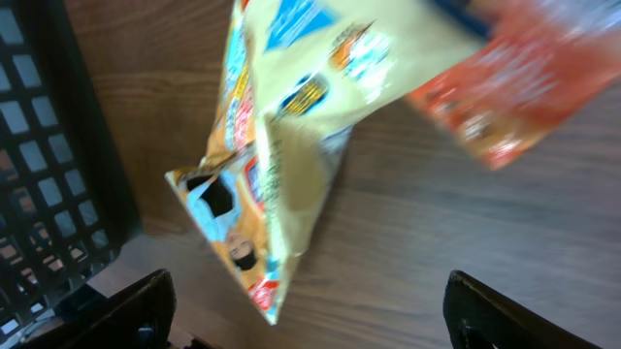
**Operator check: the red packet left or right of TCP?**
right

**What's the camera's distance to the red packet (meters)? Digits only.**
0.111

